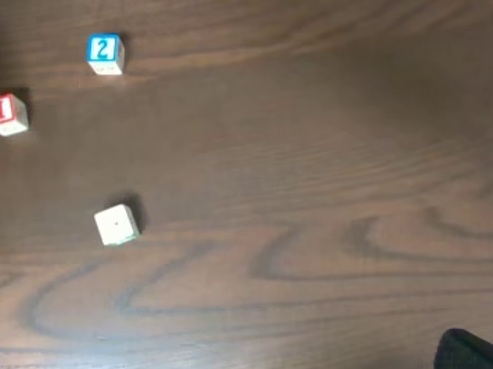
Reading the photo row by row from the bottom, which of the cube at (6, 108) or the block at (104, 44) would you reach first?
the cube
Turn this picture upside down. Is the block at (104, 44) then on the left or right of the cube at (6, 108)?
left
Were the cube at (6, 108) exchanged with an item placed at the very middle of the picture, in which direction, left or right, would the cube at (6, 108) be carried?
right
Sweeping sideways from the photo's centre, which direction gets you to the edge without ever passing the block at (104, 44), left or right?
right
